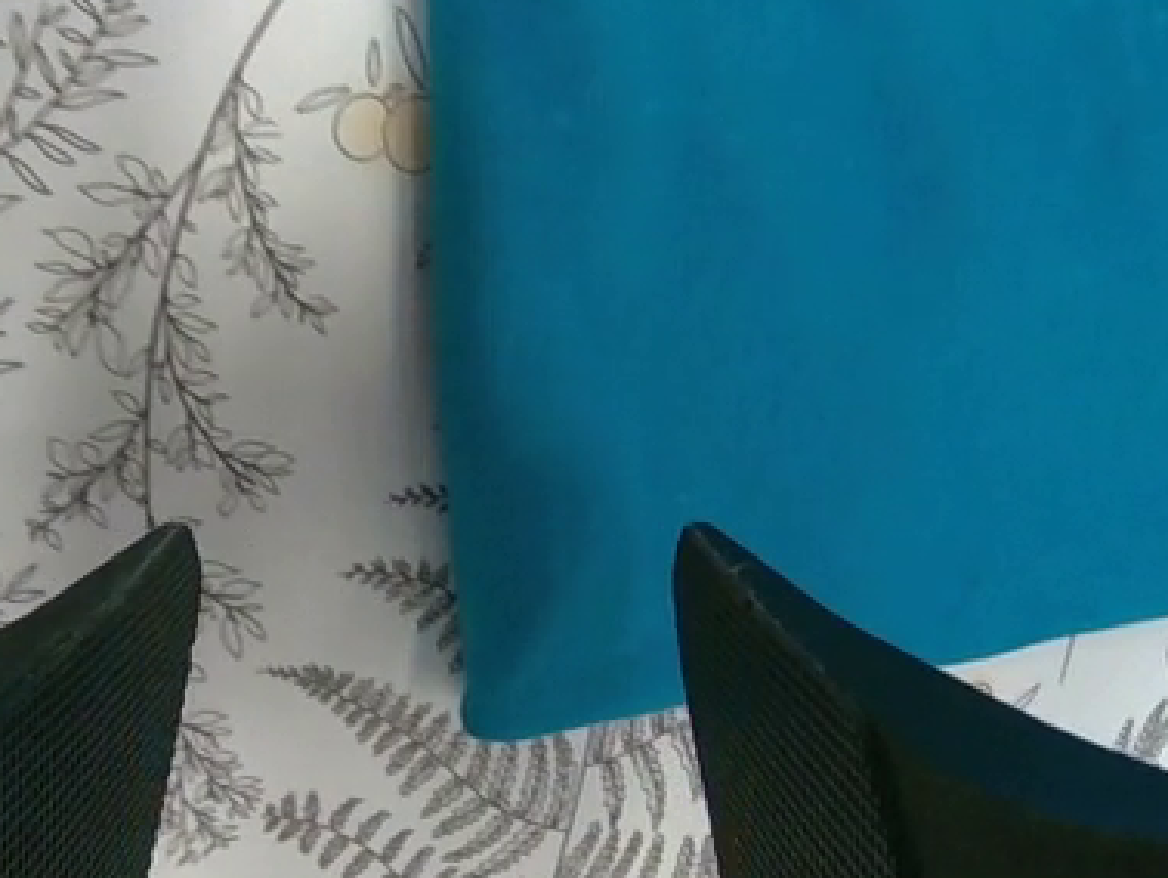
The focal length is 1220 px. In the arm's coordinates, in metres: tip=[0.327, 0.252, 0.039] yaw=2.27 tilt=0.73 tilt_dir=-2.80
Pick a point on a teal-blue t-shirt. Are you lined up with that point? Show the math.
Teal-blue t-shirt: at (931, 17)
Spot straight below the gripper: (381, 495)
Gap right in the image ≈ 0.080 m
Gap up in the image ≈ 0.067 m
Image right, in the arm's axes = (cos(yaw), sin(yaw)) = (cos(2.27), sin(2.27)) = (-0.644, 0.765)
Image up, in the arm's axes = (-sin(yaw), cos(yaw)) = (-0.765, -0.644)
Move = gap right × image right + gap up × image up = 0.080 × (-0.644, 0.765) + 0.067 × (-0.765, -0.644) = (-0.103, 0.018) m
Goal = tip + move = (0.327, 0.252) + (-0.103, 0.018) = (0.224, 0.270) m
Distance to move = √((-0.103)² + 0.018²) = 0.105 m
Lined up (within 0.02 m)? 0.105 ≥ 0.02, so no
